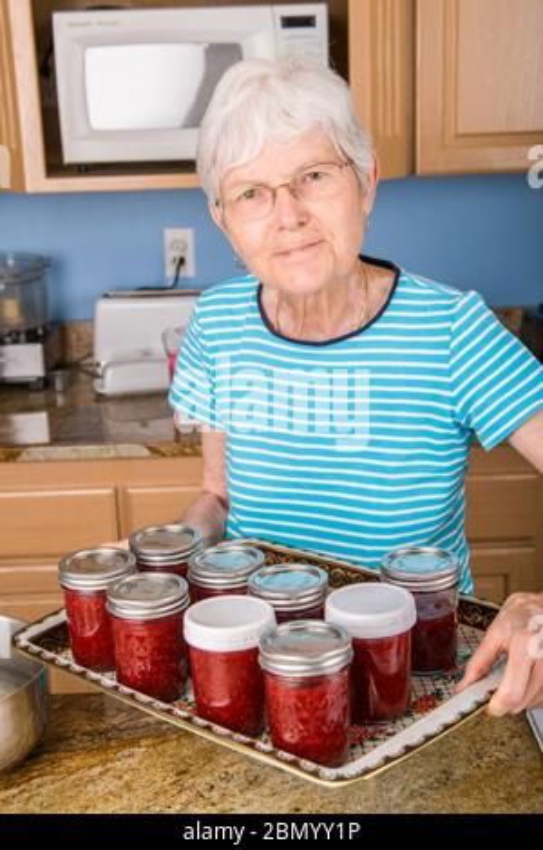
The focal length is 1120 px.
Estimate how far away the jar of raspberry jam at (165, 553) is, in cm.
125.0
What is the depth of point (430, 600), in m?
1.136
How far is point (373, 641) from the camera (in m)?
1.043
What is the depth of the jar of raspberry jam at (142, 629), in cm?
110.0
